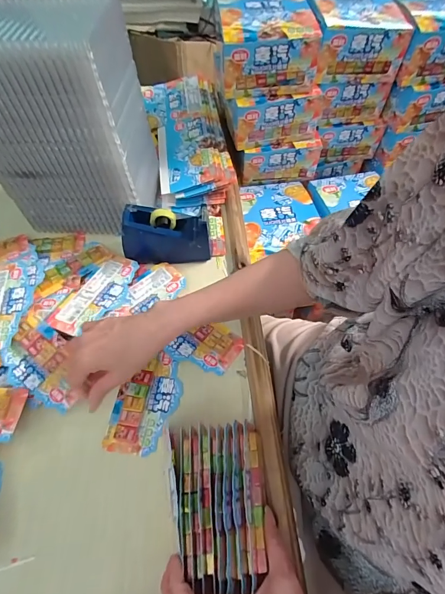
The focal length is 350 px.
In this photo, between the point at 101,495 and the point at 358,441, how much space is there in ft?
0.946

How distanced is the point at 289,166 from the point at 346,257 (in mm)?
412

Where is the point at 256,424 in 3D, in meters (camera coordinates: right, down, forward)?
(0.041, 0.152, 0.433)

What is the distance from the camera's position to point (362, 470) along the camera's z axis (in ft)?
1.163

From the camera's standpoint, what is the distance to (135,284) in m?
0.535

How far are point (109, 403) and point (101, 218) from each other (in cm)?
28.5

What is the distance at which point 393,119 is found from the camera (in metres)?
0.666

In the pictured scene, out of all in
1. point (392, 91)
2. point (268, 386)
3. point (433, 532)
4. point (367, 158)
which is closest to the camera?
point (433, 532)

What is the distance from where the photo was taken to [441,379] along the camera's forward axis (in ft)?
0.776

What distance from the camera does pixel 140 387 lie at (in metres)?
0.457

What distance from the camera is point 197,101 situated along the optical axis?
70.4 centimetres

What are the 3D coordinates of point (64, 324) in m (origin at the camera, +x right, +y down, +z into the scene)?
(-0.212, 0.035, 0.477)

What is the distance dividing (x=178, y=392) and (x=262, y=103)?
48.5cm

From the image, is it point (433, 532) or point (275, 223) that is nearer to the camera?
point (433, 532)

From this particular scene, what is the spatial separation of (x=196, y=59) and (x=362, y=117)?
1.463 feet

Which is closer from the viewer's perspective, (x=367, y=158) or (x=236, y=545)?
(x=236, y=545)

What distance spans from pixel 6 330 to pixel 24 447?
0.482 ft

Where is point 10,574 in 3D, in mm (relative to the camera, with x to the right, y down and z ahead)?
(-211, 275, 371)

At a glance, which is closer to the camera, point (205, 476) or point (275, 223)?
point (205, 476)

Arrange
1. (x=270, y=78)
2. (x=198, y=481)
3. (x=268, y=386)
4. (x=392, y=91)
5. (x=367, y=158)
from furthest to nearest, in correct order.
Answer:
1. (x=367, y=158)
2. (x=392, y=91)
3. (x=270, y=78)
4. (x=268, y=386)
5. (x=198, y=481)

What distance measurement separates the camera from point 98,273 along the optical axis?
537mm

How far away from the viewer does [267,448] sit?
1.346ft

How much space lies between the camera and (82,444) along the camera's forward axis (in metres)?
0.432
